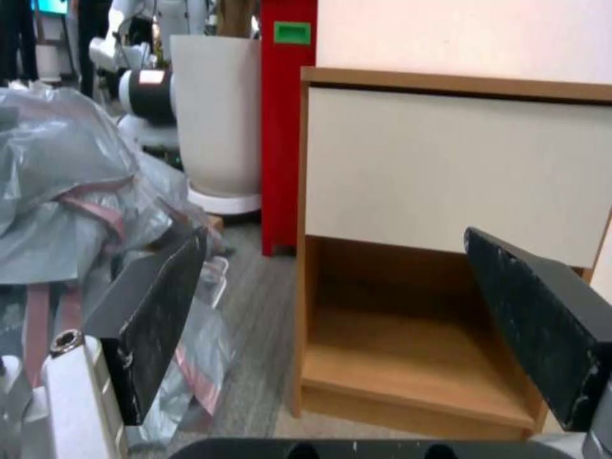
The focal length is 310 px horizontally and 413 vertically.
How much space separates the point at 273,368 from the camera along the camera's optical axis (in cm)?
65.2

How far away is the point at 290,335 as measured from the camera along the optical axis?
73.1 centimetres

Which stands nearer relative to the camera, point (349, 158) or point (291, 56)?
point (349, 158)

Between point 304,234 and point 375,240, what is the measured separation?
0.097 m

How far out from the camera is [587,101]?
0.336 metres

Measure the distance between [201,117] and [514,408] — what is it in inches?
39.22

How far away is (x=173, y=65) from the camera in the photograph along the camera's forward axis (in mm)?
1050

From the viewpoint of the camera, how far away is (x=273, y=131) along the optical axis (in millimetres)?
911

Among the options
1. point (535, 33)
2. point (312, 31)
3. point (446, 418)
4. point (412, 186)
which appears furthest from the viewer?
point (312, 31)

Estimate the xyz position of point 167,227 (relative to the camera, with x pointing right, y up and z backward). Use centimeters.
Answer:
(-33.6, 0.1, -76.9)

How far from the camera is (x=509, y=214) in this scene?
0.380m

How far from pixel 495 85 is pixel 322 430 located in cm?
46.6

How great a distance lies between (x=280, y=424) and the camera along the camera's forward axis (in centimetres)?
55.2

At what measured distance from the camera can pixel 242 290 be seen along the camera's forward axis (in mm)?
869

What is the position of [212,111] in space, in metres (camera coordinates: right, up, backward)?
(-0.301, 0.281, -1.021)

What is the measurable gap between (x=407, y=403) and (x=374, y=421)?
68mm

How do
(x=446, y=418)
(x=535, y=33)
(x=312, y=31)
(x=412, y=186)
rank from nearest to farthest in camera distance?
1. (x=412, y=186)
2. (x=446, y=418)
3. (x=535, y=33)
4. (x=312, y=31)

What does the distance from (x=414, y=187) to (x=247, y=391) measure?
429mm

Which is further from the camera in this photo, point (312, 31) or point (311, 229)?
point (312, 31)

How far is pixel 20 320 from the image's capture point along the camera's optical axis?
433 mm

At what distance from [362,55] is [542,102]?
1.293 feet

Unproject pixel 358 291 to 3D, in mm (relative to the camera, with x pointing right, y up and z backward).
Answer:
(125, -111, -740)

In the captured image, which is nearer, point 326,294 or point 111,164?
point 111,164
